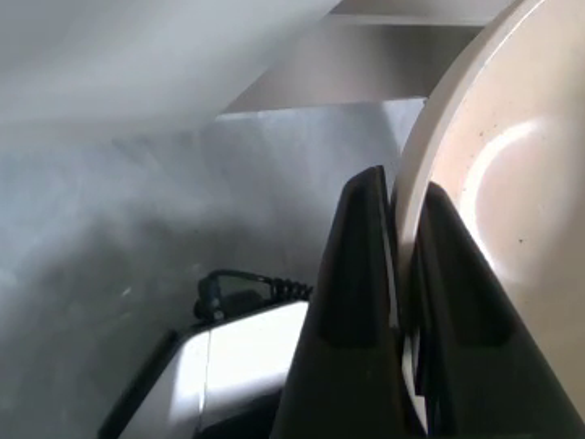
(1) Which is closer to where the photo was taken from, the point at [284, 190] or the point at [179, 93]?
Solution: point at [179, 93]
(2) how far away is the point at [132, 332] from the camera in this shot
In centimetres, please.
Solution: 75.7
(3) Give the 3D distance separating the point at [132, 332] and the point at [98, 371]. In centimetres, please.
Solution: 6.5
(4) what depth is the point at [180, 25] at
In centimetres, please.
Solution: 33.0
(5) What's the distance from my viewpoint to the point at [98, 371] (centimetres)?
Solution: 74.3
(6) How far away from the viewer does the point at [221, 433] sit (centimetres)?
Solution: 57.3
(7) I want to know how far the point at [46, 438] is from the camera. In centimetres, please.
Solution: 72.6
